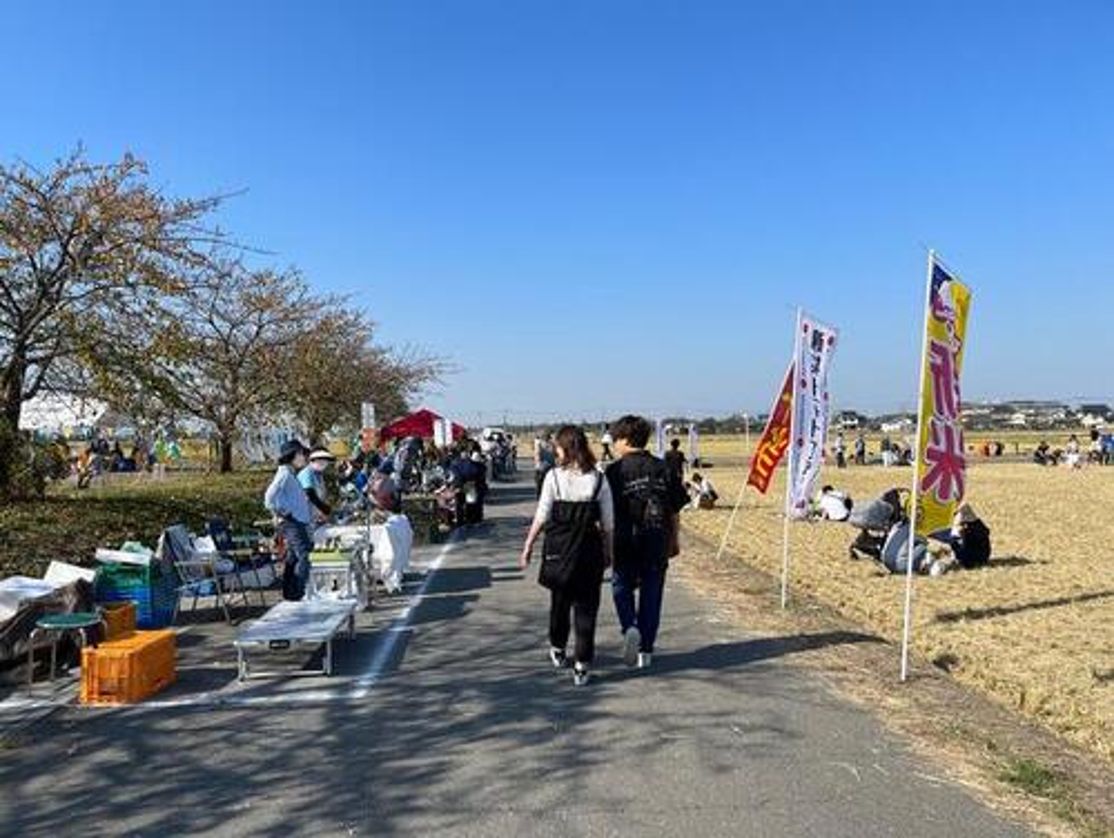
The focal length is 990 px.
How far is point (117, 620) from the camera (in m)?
7.85
